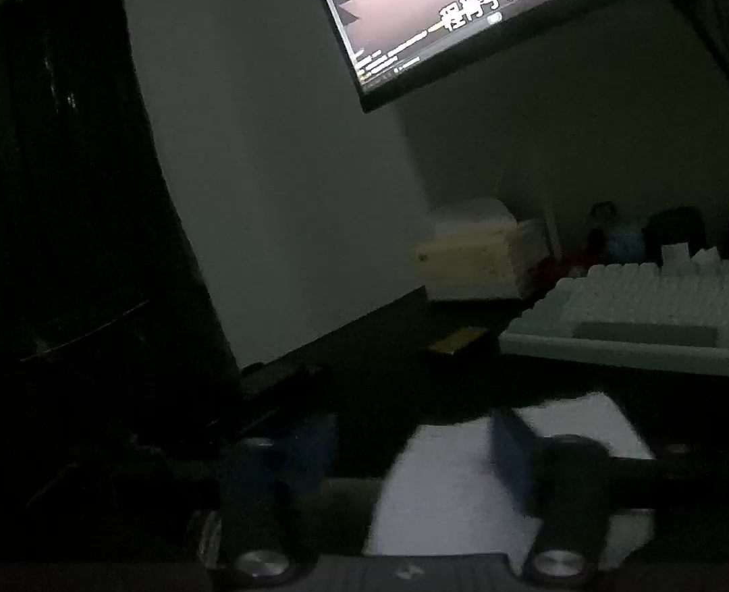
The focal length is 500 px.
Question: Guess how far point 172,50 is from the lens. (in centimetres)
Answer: 119.5 cm

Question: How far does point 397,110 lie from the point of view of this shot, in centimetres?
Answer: 81.8 cm

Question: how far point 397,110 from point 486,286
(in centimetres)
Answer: 40.5 cm

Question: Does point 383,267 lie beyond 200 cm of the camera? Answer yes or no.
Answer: no

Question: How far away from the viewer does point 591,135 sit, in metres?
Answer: 0.562 m

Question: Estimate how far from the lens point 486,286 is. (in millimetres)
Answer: 567 mm

